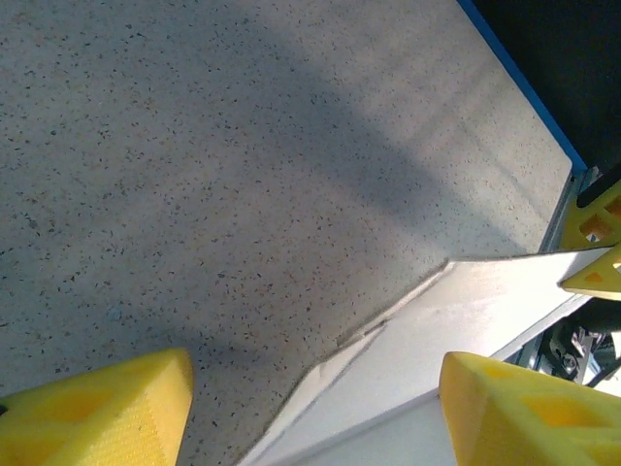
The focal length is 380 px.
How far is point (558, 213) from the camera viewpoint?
552mm

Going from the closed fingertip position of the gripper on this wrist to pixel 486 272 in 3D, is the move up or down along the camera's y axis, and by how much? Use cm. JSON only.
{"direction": "up", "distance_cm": 2.3}

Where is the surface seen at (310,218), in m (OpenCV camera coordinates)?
(0.000, -0.012, 0.326)

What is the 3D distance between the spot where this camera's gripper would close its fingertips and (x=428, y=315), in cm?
4.3

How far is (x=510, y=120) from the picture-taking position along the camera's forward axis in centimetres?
56.0

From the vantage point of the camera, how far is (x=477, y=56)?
56.6 cm

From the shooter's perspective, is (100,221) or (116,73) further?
(116,73)

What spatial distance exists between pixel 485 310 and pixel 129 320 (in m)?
0.203

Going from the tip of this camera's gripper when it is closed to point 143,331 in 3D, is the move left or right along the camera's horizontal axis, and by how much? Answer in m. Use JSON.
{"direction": "left", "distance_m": 0.107}

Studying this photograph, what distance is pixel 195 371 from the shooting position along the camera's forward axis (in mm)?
245

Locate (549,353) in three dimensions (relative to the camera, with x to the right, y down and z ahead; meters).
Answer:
(0.276, 0.140, 0.431)

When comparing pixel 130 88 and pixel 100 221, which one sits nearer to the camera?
pixel 100 221

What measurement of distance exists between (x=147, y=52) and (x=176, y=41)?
0.030 m

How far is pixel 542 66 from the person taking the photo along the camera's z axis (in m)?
0.623

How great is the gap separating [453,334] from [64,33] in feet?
1.038

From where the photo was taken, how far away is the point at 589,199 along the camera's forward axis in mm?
168

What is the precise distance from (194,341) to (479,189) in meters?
0.380

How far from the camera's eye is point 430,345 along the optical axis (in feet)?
0.490

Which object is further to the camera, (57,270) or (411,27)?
(411,27)

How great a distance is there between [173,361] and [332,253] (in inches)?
9.82

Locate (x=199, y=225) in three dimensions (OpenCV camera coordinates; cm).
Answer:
(-8.1, -0.5, 27.5)

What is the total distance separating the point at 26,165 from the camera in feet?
0.756

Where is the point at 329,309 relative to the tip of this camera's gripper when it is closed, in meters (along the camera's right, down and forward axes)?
(0.014, 0.028, 0.216)

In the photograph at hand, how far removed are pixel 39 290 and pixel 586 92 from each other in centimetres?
76.7

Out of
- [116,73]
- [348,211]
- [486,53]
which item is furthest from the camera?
[486,53]

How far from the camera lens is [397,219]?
37.9cm

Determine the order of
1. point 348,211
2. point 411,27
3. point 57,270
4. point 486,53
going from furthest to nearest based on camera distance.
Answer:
point 486,53 → point 411,27 → point 348,211 → point 57,270
